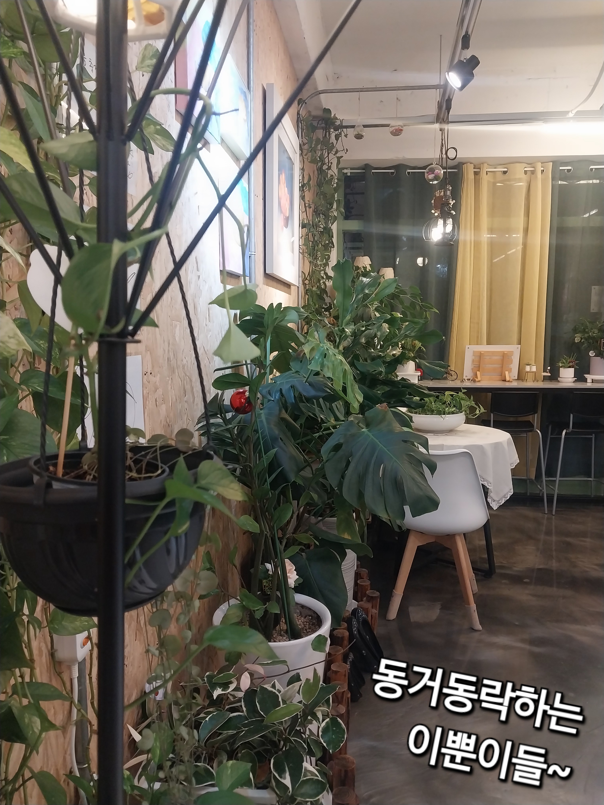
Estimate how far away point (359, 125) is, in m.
3.41
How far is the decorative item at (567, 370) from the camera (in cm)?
480.0
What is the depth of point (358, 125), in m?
3.41
